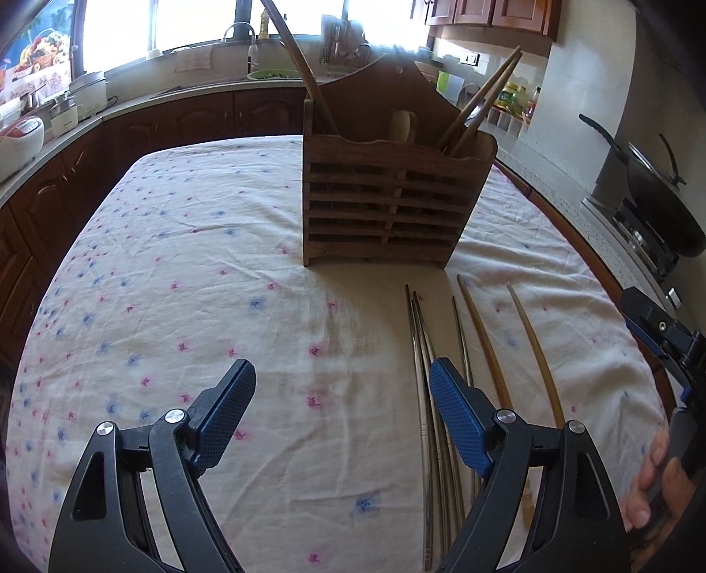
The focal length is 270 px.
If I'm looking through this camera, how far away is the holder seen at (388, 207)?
about 20.2 cm
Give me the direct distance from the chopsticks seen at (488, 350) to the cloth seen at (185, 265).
about 27.2 cm
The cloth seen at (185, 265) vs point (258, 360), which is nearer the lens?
point (258, 360)
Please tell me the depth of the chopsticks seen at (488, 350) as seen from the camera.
about 19.5 cm
